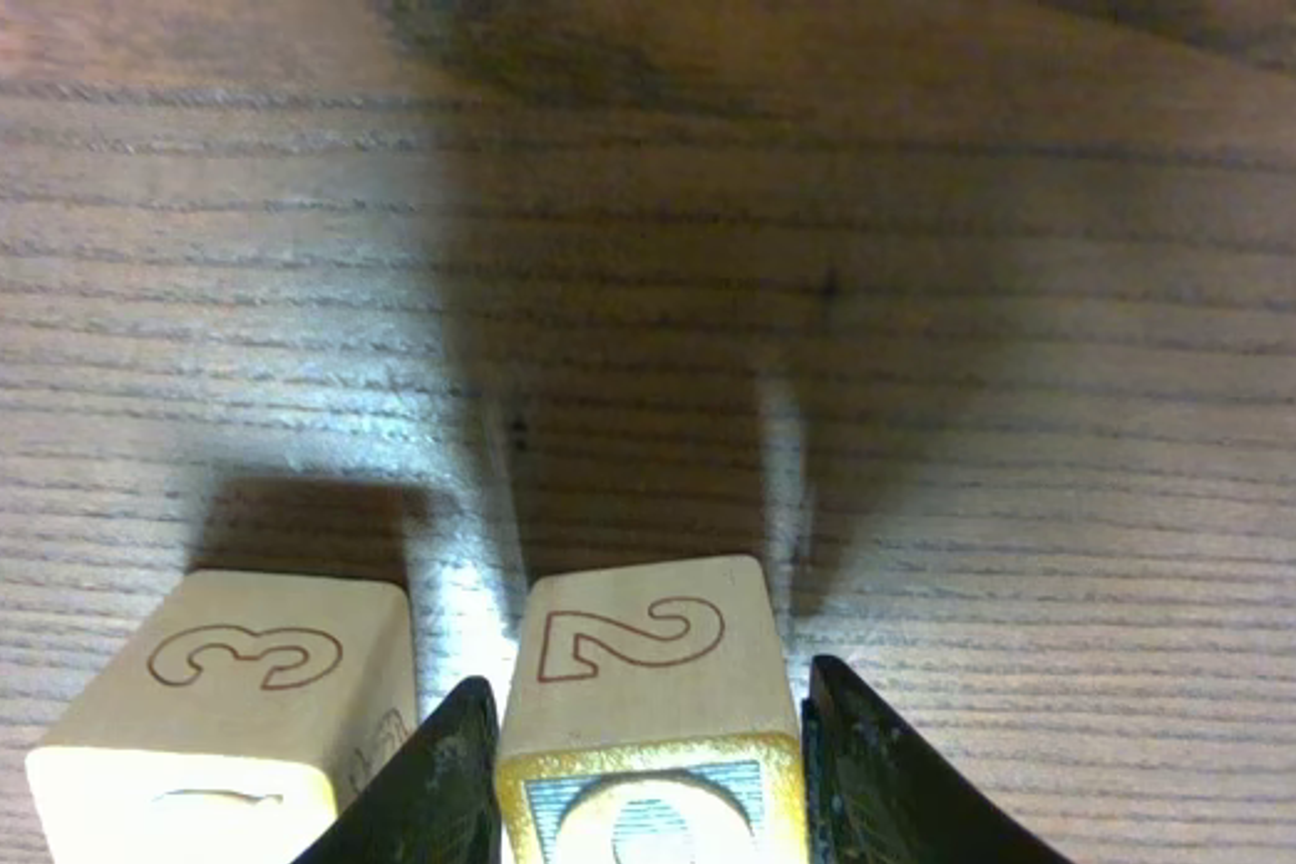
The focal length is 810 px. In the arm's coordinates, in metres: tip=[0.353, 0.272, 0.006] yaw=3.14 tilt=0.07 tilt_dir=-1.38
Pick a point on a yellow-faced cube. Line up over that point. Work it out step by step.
Yellow-faced cube: at (649, 748)
Spot straight below the gripper: (630, 738)
Offset right in the picture ≈ 0.003 m
Offset up in the picture ≈ 0.012 m
Picture right, in the arm's axes = (cos(yaw), sin(yaw)) = (cos(3.14), sin(3.14)) = (-1.000, 0.002)
Picture up, in the arm's axes = (-sin(yaw), cos(yaw)) = (-0.002, -1.000)
Move = offset right · picture right + offset up · picture up = 0.003 · (-1.000, 0.002) + 0.012 · (-0.002, -1.000) = (-0.003, -0.012) m
Target = tip + move = (0.353, 0.272) + (-0.003, -0.012) = (0.350, 0.260) m
Length of the move = √((-0.003)² + (-0.012)²) = 0.012 m
Lined up to begin with (within 0.02 m)? 0.012 < 0.02, so yes
